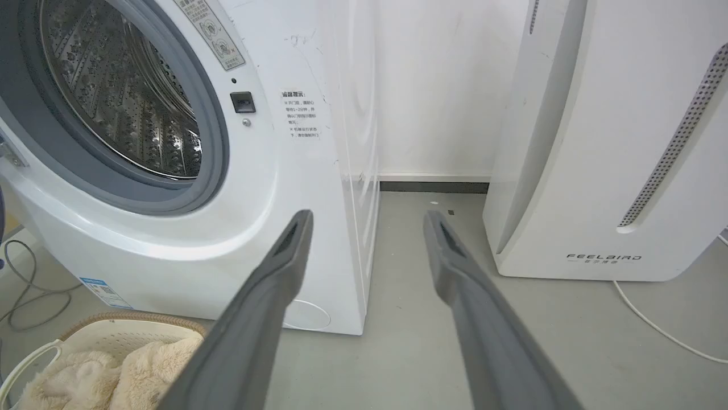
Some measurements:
* **the spot at pixel (152, 195) depth from viewpoint:** 17.4 inches
* **sensor-to-spot at pixel (541, 71) distance:** 16.8 inches
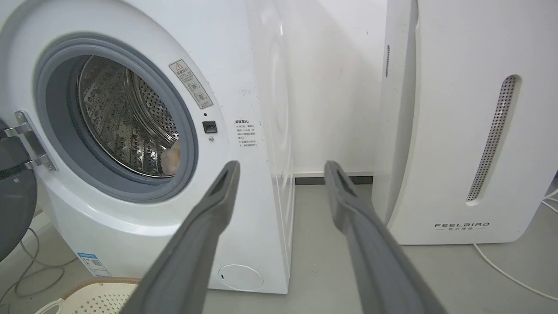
* **the spot at pixel (119, 217) depth from viewpoint:** 20.5 inches
* **sensor-to-spot at pixel (181, 206) distance:** 18.8 inches
